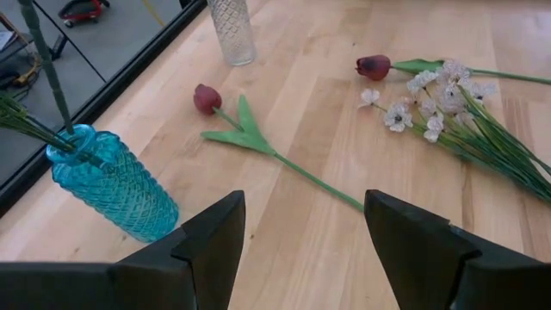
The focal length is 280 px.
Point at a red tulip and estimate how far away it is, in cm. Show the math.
Location: (374, 65)
Edge pixels: (356, 68), (390, 68)
Apparent size = 390 - 356 = 34 px
Real size ~ 4.4 cm
Depth = focal length * real size / apparent size = 280 * 4.4 / 34 = 36.2 cm
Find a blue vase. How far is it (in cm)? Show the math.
Location: (98, 171)
Edge pixels: (95, 208), (133, 154)
Apparent size = sqrt((133 - 95)**2 + (208 - 154)**2) = 66 px
Real size ~ 5.1 cm
Depth = focal length * real size / apparent size = 280 * 5.1 / 66 = 21.6 cm
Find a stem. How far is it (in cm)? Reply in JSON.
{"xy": [504, 74], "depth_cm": 37.1}
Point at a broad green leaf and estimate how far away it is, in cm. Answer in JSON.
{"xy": [414, 65], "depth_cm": 37.2}
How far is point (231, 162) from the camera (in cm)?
33.6
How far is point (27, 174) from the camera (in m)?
0.34
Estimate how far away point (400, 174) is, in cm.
30.0
